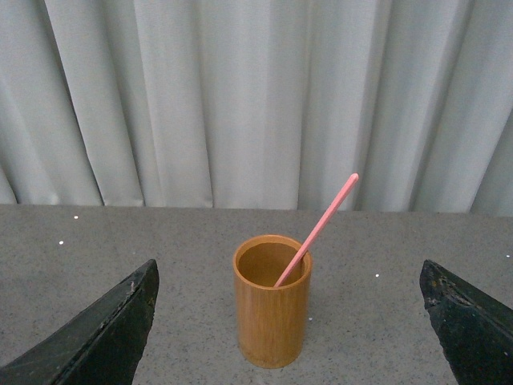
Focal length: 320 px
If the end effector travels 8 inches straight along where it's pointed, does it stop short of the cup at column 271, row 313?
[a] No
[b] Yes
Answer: [a] No
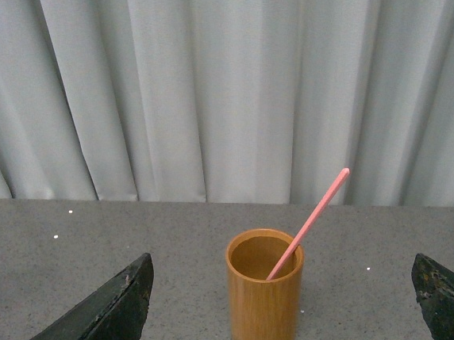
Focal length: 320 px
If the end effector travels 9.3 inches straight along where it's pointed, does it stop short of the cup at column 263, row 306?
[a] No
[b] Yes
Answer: [a] No
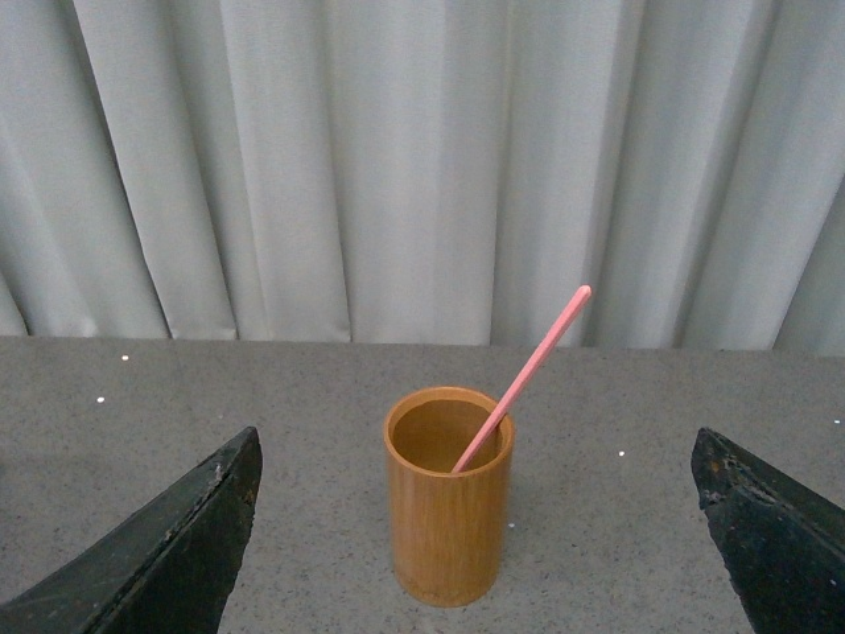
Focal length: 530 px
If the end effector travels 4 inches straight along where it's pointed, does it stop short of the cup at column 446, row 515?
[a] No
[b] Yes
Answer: [b] Yes
